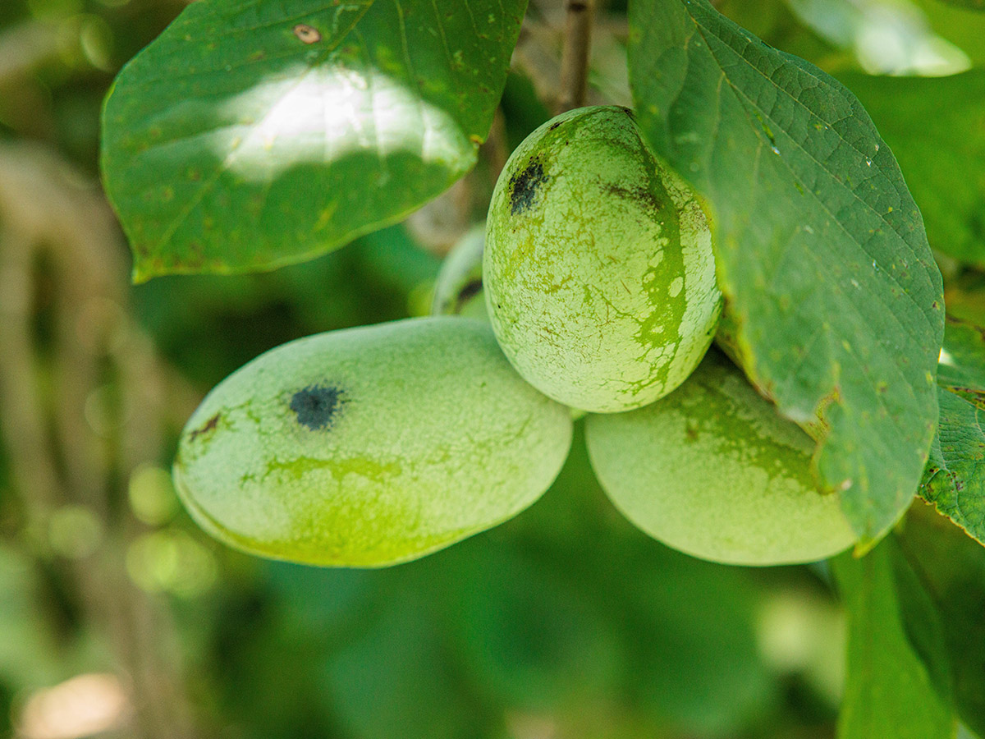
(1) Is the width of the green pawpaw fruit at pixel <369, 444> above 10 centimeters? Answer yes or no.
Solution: no
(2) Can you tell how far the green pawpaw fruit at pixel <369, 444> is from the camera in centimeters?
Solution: roughly 23.8 centimeters
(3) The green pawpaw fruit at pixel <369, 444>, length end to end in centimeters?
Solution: roughly 9.5 centimeters
